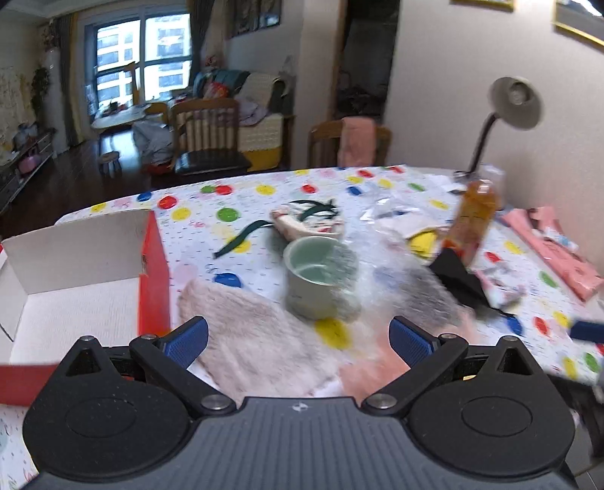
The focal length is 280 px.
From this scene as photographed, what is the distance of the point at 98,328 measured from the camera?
0.949 ft

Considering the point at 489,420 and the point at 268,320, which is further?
the point at 268,320

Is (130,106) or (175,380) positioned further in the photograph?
(130,106)

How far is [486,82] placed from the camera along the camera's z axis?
27.90 inches

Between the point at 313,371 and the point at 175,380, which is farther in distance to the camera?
the point at 313,371

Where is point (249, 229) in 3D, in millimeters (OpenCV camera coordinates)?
(-86, -37, 485)

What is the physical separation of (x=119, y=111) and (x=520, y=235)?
4.16 meters

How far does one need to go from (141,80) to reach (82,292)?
4763 mm

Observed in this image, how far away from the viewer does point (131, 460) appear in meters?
0.03

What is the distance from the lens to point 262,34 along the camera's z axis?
2.20 meters

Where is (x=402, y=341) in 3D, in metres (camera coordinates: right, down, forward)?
(0.047, 0.041, 0.116)

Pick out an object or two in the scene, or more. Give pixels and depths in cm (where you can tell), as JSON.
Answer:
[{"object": "fuzzy pink-beige cloth", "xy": [257, 332], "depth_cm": 31.8}, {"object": "pale green cup", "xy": [317, 275]}]

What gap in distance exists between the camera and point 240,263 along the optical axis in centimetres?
41.6

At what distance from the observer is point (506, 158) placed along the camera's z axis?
0.73 m

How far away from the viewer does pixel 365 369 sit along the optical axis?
0.24 metres

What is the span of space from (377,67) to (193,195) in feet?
11.32

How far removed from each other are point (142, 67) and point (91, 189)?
2.81 metres

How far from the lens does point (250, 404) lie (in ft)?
0.18
